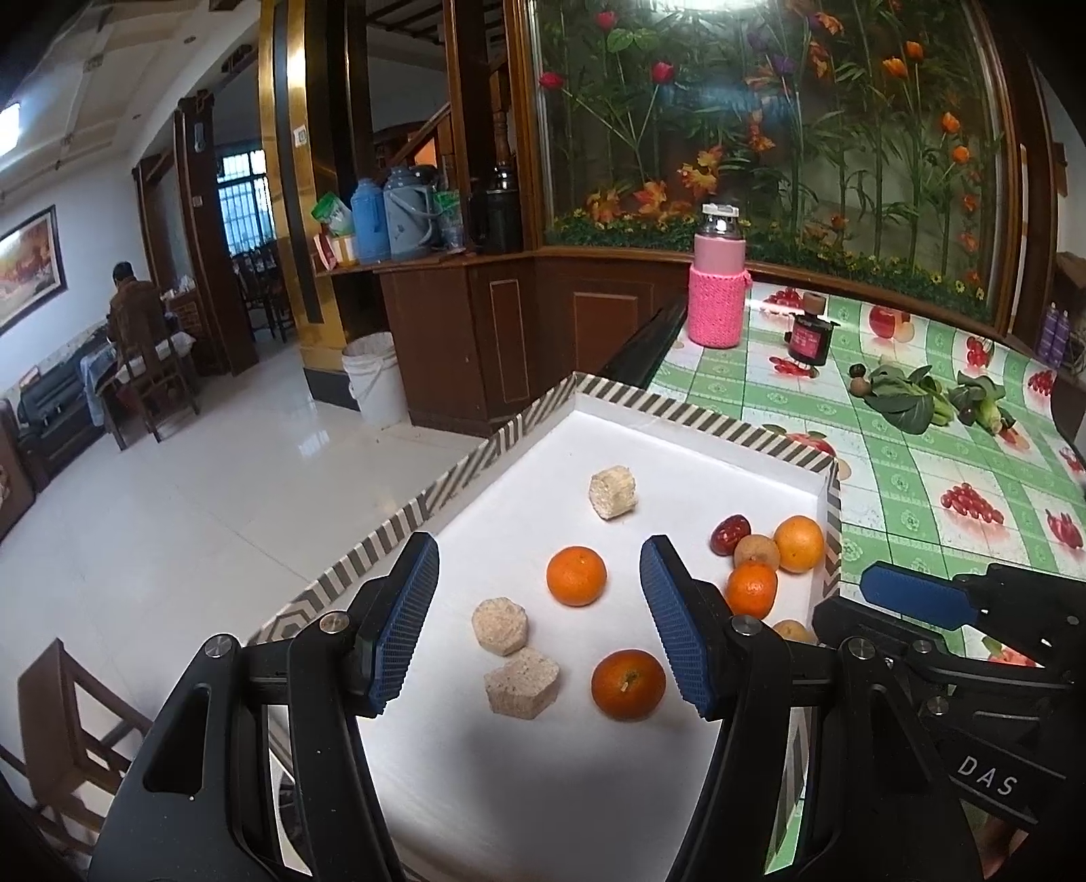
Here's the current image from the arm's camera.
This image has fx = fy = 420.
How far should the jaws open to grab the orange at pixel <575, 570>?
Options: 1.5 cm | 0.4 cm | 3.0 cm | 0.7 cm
3.0 cm
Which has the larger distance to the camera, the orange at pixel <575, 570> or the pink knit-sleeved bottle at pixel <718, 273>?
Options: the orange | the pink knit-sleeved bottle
the pink knit-sleeved bottle
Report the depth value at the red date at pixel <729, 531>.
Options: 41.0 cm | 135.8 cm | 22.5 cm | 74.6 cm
22.5 cm
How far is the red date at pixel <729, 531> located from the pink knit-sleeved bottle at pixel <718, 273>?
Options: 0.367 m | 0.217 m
0.367 m
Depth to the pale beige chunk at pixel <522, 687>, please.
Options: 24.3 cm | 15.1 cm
15.1 cm
